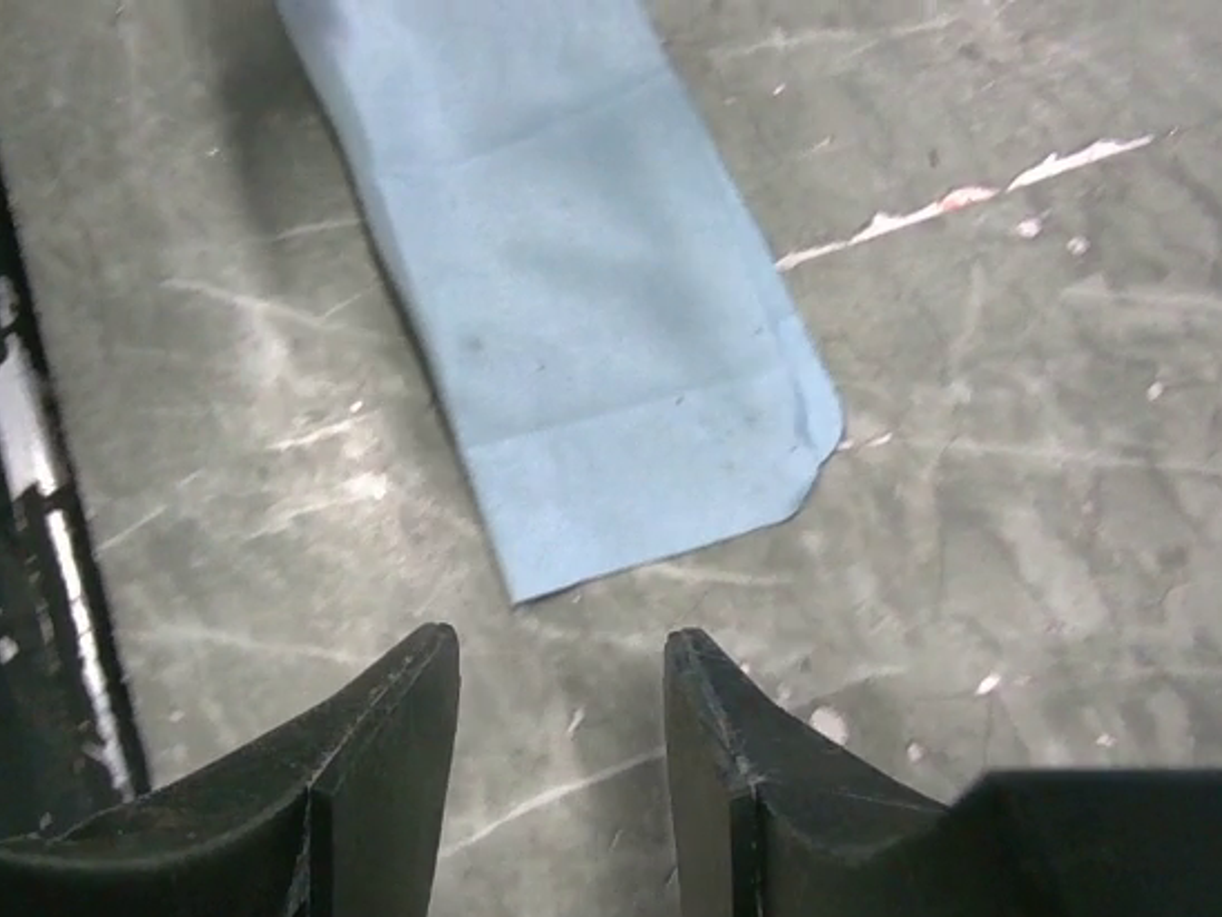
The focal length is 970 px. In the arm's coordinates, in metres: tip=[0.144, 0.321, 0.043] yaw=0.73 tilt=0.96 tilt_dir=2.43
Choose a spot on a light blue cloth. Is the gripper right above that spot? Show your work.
Light blue cloth: pixel (636, 391)
Where the gripper would land: (601, 643)
Offset right in the image ≈ 0.007 m
Offset up in the image ≈ 0.047 m
Image right, in the arm's axes = (cos(yaw), sin(yaw)) = (cos(0.73), sin(0.73)) = (0.745, 0.667)
Image up, in the arm's axes = (-sin(yaw), cos(yaw)) = (-0.667, 0.745)
Move = offset right · image right + offset up · image up = 0.007 · (0.745, 0.667) + 0.047 · (-0.667, 0.745) = (-0.026, 0.040) m
New position = tip + move = (0.144, 0.321) + (-0.026, 0.040) = (0.118, 0.361) m
Distance to move = √((-0.026)² + 0.040²) = 0.048 m
Lined up (within 0.02 m)? 0.048 ≥ 0.02, so no
